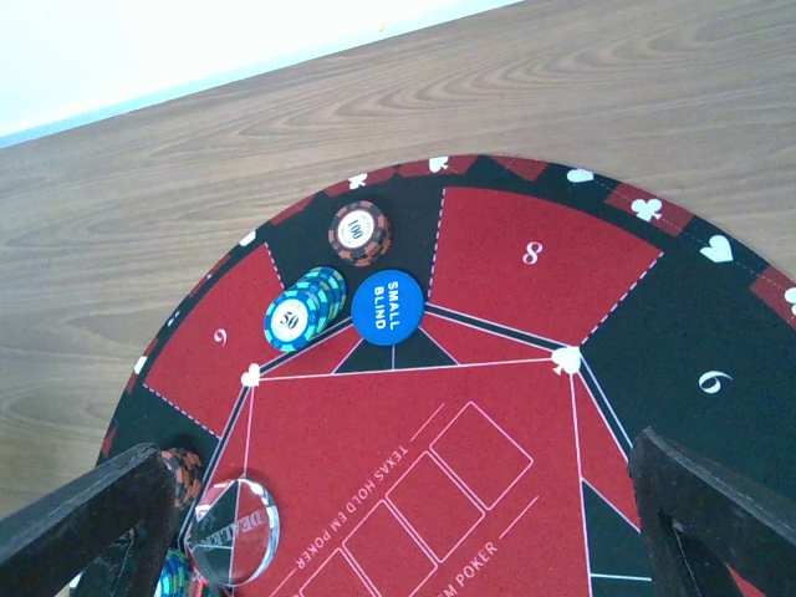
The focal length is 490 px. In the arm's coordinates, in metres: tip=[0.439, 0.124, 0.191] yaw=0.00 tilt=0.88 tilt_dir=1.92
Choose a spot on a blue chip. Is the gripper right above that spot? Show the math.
Blue chip: at (388, 301)
Going straight down, the gripper lands at: (531, 472)
Offset right in the picture ≈ -0.077 m
Offset up in the picture ≈ 0.102 m
Picture right, in the arm's axes = (cos(yaw), sin(yaw)) = (cos(0.00), sin(0.00)) = (1.000, 0.000)
Picture up, in the arm's axes = (-sin(yaw), cos(yaw)) = (0.000, 1.000)
Move = offset right * picture right + offset up * picture up = -0.077 * (1.000, 0.000) + 0.102 * (0.000, 1.000) = (-0.077, 0.102) m
New position = tip + move = (0.439, 0.124) + (-0.077, 0.102) = (0.362, 0.226) m
Length of the move = sqrt((-0.077)^2 + 0.102^2) = 0.128 m
Lined up (within 0.02 m)? 0.128 >= 0.02, so no
